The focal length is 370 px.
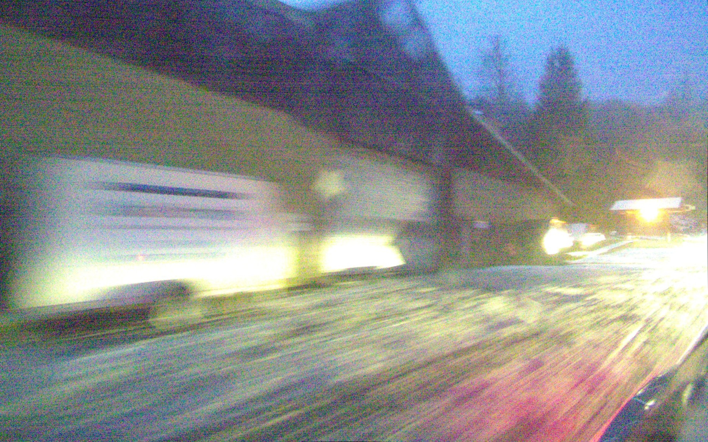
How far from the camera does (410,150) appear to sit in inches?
504

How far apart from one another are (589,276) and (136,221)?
10783 millimetres

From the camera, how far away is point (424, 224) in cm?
1430

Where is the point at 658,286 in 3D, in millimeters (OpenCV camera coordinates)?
(7026, 1522, 8324)

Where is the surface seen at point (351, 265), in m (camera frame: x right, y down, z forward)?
(0.06, 1.46, 11.47)

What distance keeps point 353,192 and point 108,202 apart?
24.9ft

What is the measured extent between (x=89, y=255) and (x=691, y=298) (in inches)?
397

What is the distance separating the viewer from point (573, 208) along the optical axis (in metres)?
24.9

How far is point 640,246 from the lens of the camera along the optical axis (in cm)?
1896

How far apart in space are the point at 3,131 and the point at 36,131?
40 centimetres

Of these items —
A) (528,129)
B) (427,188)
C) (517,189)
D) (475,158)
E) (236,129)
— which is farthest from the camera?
(528,129)

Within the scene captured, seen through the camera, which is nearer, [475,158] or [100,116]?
[100,116]

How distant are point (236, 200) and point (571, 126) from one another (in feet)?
102

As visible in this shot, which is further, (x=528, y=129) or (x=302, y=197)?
(x=528, y=129)

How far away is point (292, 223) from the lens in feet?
30.7

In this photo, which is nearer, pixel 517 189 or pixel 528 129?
pixel 517 189

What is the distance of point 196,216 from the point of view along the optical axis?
5.60m

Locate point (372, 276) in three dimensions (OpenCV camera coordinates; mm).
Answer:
(716, 1758, 11288)

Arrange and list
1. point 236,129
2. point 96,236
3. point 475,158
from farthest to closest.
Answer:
point 475,158
point 236,129
point 96,236

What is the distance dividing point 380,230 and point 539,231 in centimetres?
810

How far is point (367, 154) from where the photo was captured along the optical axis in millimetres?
12129

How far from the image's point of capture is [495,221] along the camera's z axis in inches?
685

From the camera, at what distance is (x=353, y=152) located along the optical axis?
38.2ft
